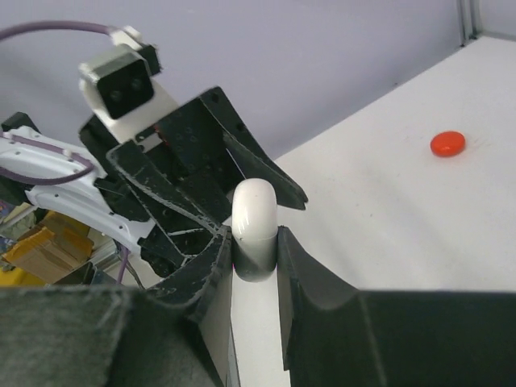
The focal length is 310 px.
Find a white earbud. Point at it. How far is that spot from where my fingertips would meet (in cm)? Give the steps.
Where the fingertips would meet: at (256, 233), depth ≈ 14.9 cm
White earbud: at (255, 205), depth ≈ 13.3 cm
Ahead = object depth − fingertip depth = 13.3 − 14.9 = -1.6 cm
Right of the fingertips ≈ 0.0 cm
Down from the fingertips ≈ -1.3 cm
Distance = √(ahead² + right² + down²) = √((-1.6)² + 0.0² + (-1.3)²) = 2.1 cm
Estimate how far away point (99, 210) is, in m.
0.48
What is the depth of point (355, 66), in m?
0.74
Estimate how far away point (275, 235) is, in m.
0.14
